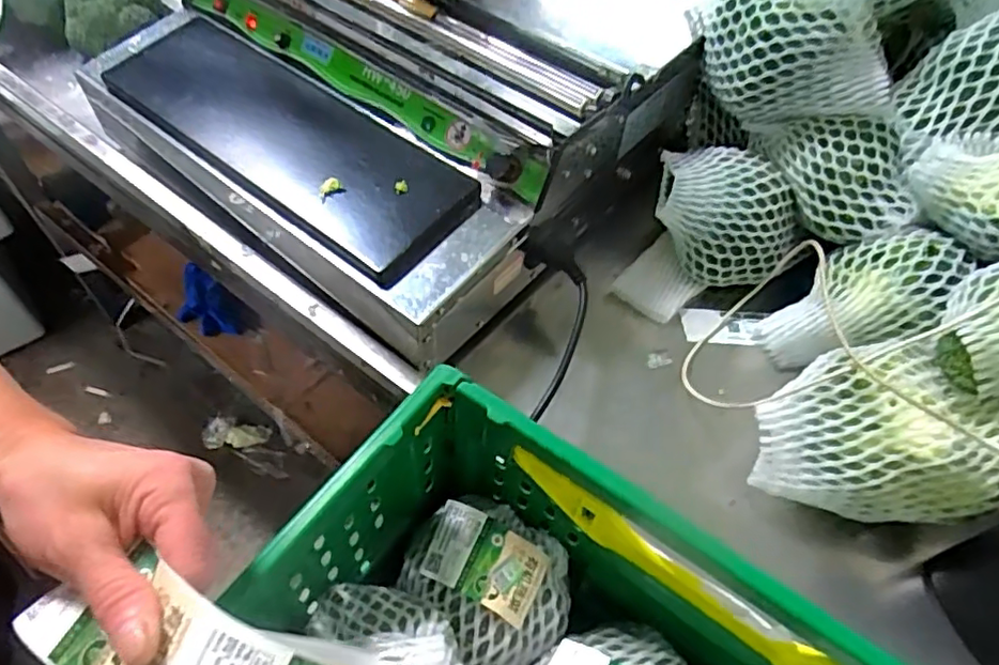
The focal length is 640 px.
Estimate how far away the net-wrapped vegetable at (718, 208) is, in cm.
60.8
